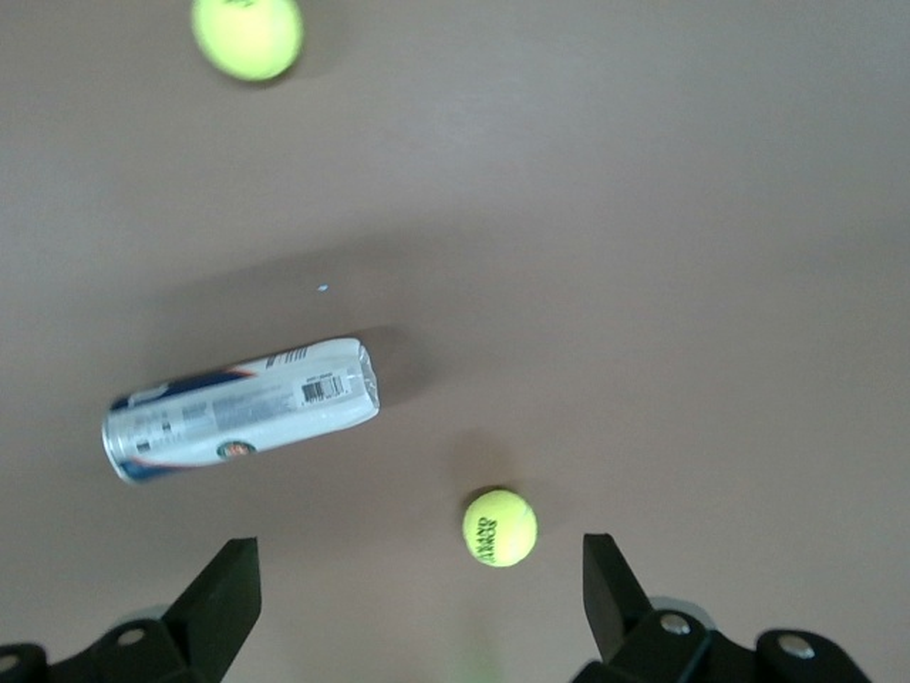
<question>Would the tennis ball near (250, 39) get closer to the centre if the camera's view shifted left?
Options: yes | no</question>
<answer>yes</answer>
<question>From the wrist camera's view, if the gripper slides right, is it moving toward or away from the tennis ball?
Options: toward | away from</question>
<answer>away from</answer>
